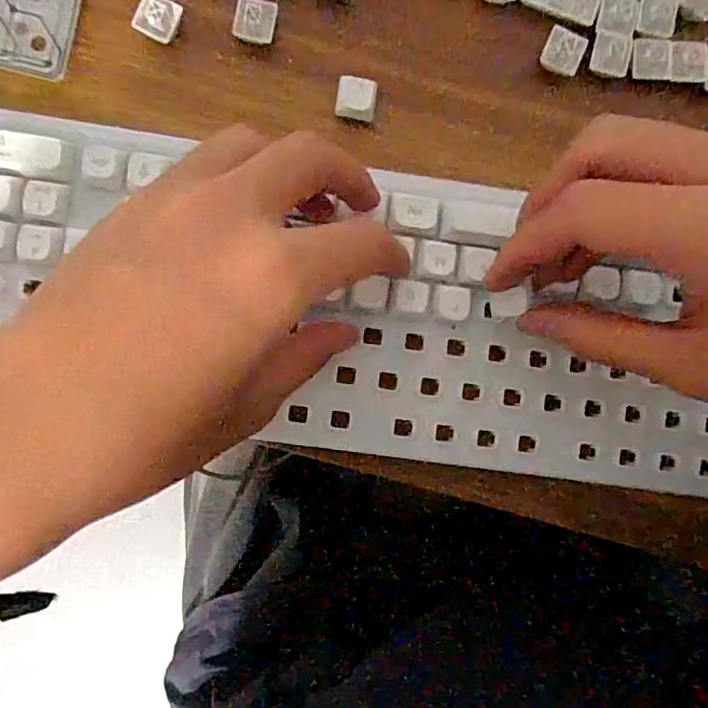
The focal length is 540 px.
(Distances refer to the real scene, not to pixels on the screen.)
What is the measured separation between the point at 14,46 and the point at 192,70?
7.5cm

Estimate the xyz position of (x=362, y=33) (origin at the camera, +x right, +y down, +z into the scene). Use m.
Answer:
(0.004, -0.147, 0.256)

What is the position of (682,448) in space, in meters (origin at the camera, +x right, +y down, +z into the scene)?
(0.152, 0.044, 0.256)

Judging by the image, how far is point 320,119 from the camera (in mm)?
257

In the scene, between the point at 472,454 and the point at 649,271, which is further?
the point at 472,454

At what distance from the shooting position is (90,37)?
0.244 metres

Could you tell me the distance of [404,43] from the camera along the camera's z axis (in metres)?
0.261

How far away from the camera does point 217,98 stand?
25.7cm

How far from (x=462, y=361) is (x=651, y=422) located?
0.305ft

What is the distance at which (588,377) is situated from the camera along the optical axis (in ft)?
0.828

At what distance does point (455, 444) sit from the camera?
246 mm

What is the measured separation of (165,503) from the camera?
1.586 feet

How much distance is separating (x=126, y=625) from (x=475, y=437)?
36.0 cm

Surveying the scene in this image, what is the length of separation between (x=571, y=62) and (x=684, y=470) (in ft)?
0.639

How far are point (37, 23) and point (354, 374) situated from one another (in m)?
0.207

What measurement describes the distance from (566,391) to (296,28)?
0.670ft

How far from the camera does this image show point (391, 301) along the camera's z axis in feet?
0.805

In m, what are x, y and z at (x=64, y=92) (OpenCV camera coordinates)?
(-0.129, -0.116, 0.242)

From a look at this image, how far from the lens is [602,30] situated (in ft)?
0.849

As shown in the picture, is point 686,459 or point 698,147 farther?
point 686,459
